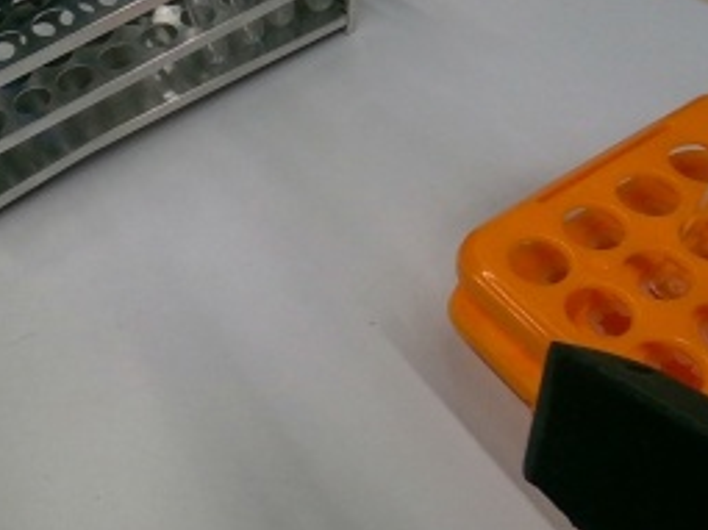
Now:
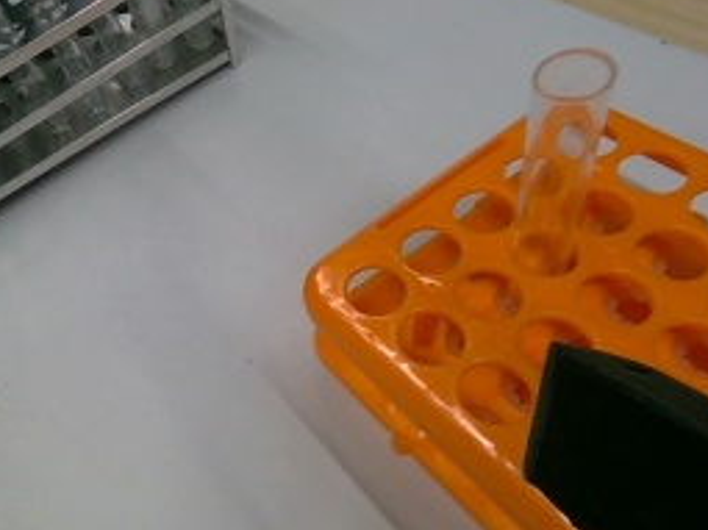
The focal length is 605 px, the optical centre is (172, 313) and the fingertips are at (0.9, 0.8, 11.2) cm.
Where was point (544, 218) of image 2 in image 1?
out of view
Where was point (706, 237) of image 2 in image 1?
out of view
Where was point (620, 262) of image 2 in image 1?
out of view
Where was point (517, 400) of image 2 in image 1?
[693, 376]
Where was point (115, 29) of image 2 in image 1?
out of view
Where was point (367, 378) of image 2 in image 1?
[516, 348]
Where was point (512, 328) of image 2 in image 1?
[683, 310]
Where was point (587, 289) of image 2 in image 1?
out of view
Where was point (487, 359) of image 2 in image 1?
[658, 337]
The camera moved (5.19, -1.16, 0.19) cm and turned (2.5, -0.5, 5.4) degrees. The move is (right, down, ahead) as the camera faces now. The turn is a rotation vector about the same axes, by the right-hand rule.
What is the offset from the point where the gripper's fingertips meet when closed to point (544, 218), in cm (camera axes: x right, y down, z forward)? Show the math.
Same point in image 1: out of view, so can't triangulate
Depth ≈ 16.1 cm
Right of the camera = (x - centre x) × depth / focal length = (544 - 172) × 16.1 / 605 = 9.9 cm
Down from the camera = (y - centre y) × depth / focal length = (218 - 313) × 16.1 / 605 = -2.5 cm
From the fingertips = (right, down, depth) - fingertips = (9.9, -2.5, 16.1) - (0.9, 0.8, 11.2) = (9.0, -3.3, 4.9) cm
Is that point where the fingertips would close? no
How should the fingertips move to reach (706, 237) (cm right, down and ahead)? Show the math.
Same point in image 1: out of view, so can't triangulate
Depth ≈ 16.8 cm
Right of the camera ≈ 15.0 cm
Down from the camera ≈ -2.1 cm
From the fingertips = (right, down, depth) - fingertips = (15.0, -2.1, 16.8) - (0.9, 0.8, 11.2) = (14.1, -2.9, 5.6) cm
Is that point where the fingertips would close? no
